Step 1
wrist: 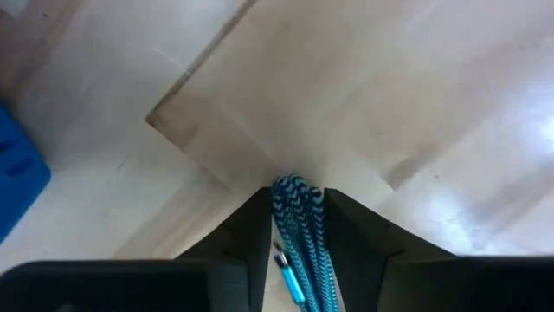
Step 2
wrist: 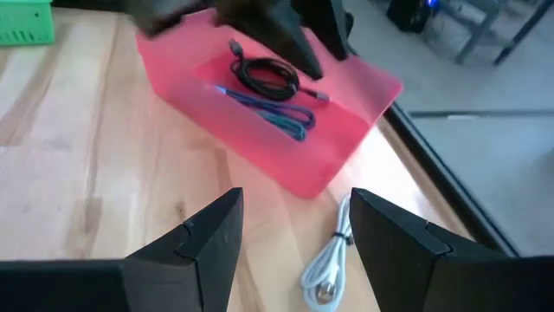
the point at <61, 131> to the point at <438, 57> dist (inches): 125
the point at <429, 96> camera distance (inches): 87
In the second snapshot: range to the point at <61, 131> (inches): 11
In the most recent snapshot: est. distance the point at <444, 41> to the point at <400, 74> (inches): 39
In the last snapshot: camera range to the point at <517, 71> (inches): 114
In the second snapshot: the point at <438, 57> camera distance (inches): 107
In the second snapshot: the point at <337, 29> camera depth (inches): 7
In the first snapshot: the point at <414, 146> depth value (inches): 4
